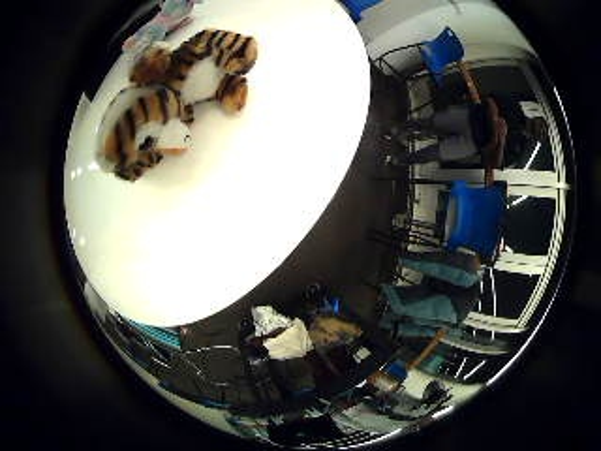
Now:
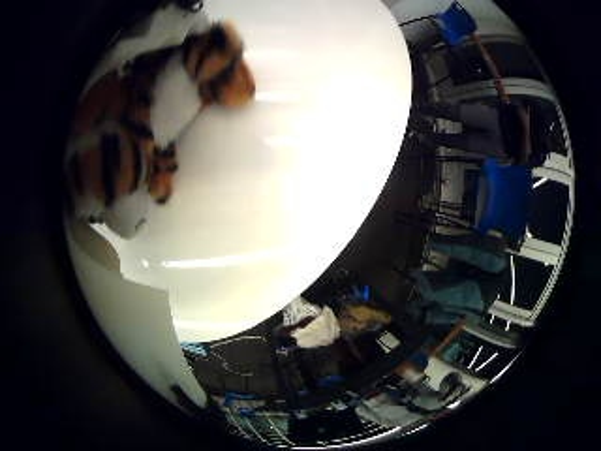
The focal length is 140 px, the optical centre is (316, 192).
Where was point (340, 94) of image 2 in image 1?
[292, 142]
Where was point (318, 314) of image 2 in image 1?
[289, 325]
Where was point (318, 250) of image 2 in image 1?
[269, 252]
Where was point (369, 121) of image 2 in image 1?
[313, 161]
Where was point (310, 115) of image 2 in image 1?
[268, 158]
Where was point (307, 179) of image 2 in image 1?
[262, 202]
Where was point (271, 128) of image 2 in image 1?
[241, 167]
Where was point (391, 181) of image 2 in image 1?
[364, 200]
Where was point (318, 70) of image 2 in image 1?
[278, 123]
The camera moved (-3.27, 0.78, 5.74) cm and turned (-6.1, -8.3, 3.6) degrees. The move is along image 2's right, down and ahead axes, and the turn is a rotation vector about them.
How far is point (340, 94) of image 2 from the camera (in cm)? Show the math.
Same point in image 1: (292, 142)
Lens distortion: too large to triangulate
Estimated depth ~ 11.1 cm
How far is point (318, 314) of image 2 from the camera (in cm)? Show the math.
Same point in image 1: (289, 325)
Lens distortion: too large to triangulate
Estimated depth ~ 70.7 cm
